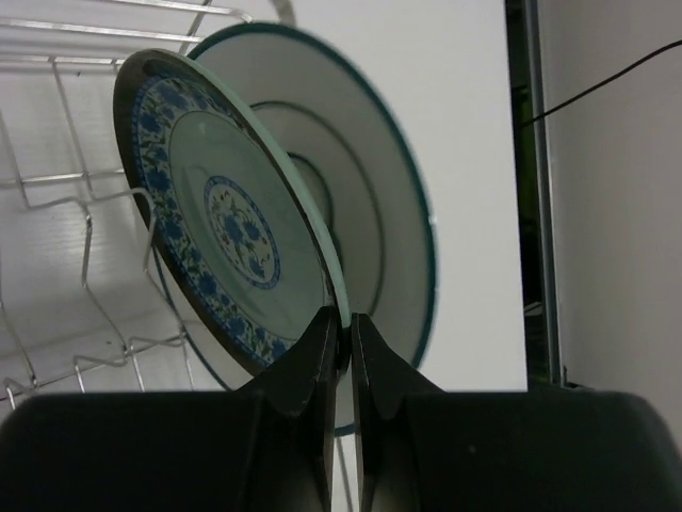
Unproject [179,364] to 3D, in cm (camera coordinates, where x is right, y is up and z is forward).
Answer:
(-11.9, -7.2, 29.2)

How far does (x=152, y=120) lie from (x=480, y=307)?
1.369ft

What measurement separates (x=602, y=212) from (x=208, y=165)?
0.677 meters

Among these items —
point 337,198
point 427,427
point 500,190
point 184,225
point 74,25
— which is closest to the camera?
point 427,427

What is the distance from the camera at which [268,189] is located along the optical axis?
0.582 ft

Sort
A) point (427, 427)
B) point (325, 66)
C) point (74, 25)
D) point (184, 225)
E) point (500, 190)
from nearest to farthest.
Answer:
point (427, 427) → point (325, 66) → point (184, 225) → point (74, 25) → point (500, 190)

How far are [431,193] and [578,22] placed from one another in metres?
0.456

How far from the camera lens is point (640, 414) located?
3.3cm

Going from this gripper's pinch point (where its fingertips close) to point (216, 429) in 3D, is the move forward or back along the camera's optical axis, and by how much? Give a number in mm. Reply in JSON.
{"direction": "back", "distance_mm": 115}

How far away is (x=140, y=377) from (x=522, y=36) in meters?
0.758

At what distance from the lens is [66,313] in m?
0.251

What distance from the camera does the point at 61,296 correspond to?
24.9 cm

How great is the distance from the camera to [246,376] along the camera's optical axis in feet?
0.750

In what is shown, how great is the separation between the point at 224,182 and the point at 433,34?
1.157 feet

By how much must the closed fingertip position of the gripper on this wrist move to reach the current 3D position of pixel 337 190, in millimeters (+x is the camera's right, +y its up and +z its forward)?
(-2, 53, 37)

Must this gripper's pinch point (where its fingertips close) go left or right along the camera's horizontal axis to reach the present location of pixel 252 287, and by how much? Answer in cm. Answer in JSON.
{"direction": "left", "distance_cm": 4.5}

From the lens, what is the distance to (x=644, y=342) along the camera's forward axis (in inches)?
25.93

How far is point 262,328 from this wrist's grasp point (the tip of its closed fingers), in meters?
0.072

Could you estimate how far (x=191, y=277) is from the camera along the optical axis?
0.231 m

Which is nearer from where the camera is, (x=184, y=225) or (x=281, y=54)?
(x=281, y=54)

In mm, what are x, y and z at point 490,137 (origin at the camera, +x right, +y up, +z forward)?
(173, 151, 509)

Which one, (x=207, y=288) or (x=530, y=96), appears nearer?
(x=207, y=288)

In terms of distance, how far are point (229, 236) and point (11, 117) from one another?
0.492 ft

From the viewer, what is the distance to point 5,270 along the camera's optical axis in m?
0.233

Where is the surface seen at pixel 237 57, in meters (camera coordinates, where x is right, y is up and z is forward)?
(-0.050, 0.092, 0.188)

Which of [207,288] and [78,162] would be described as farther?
[78,162]

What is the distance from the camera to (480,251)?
502 mm
